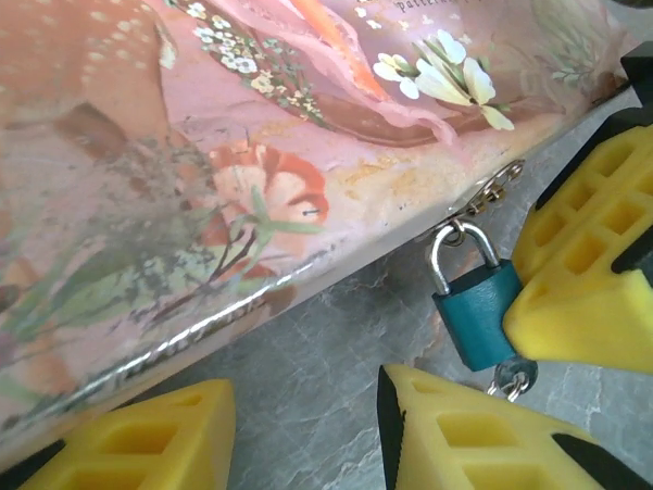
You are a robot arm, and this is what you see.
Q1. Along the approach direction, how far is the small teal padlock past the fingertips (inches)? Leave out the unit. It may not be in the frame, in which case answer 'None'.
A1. 1.1

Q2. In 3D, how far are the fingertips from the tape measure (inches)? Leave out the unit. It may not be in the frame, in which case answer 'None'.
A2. None

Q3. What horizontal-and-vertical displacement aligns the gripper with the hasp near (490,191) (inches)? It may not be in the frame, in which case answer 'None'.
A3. right: 1.7 and up: 1.4

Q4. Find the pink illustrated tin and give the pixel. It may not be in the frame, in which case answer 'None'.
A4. (229,132)

